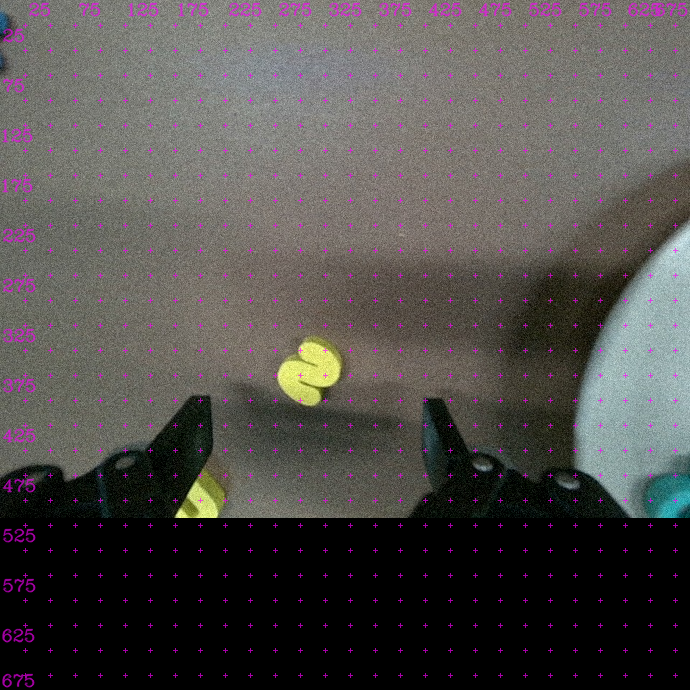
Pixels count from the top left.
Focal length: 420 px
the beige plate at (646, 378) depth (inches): 5.9
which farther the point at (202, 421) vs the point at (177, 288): point at (177, 288)
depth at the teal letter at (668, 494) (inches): 6.0
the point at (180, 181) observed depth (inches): 6.3
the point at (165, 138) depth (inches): 6.2
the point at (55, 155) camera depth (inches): 6.4
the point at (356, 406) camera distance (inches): 6.6
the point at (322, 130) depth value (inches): 6.0
